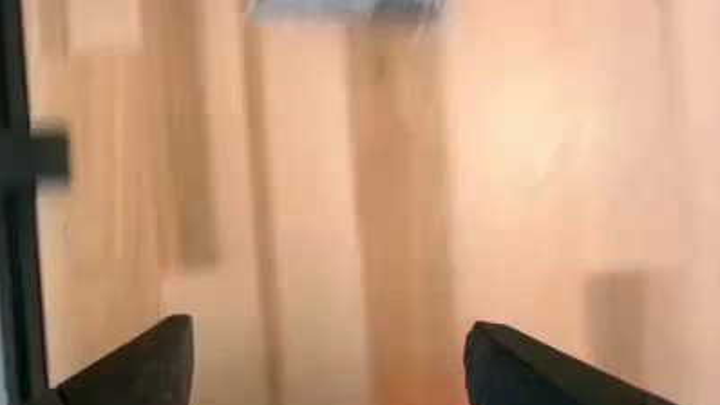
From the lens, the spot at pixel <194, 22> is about 25.3 cm away.
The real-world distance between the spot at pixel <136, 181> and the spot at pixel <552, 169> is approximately 17.5 cm.
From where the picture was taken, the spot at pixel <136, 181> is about 24.6 cm away.
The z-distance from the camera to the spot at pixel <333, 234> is 25.0 cm.
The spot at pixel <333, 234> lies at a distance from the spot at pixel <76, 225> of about 11.3 cm.
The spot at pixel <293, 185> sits 25.0 cm from the camera.
